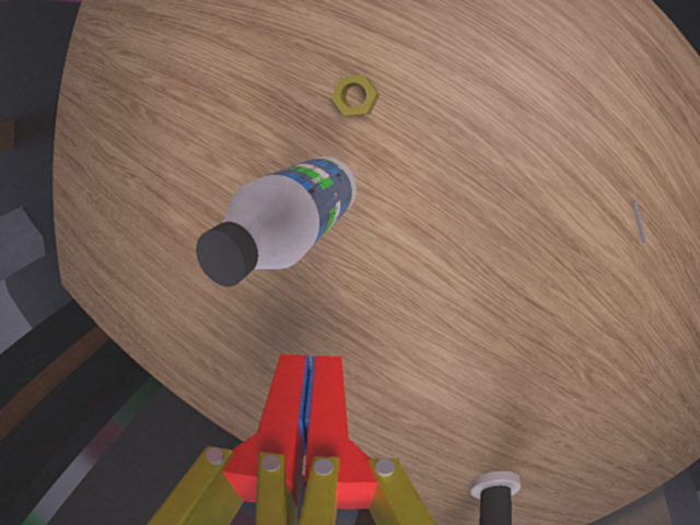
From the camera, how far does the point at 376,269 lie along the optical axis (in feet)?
0.99

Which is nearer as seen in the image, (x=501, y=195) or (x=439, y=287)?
(x=501, y=195)

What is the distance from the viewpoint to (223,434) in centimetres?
107.6

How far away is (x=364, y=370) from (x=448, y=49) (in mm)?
346

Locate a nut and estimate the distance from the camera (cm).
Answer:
(343, 91), 22.8 cm

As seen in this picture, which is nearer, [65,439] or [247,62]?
[247,62]

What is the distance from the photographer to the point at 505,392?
0.33 m

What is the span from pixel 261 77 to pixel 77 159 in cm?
38.2

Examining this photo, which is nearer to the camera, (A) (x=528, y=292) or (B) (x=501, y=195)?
(B) (x=501, y=195)

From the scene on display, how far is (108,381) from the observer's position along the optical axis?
1.16 metres

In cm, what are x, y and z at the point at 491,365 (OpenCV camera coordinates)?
(15.9, 11.6, 31.5)

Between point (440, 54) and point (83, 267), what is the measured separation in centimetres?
68.4

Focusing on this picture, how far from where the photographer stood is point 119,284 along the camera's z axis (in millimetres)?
446

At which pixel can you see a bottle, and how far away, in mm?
[276, 220], 161 mm

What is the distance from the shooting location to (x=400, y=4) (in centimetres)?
19.2

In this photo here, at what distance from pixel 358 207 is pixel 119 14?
16.32 inches

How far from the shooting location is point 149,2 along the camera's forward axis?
227 mm

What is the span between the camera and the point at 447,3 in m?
0.18

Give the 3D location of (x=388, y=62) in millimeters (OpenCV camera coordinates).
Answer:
(31, -162, 218)
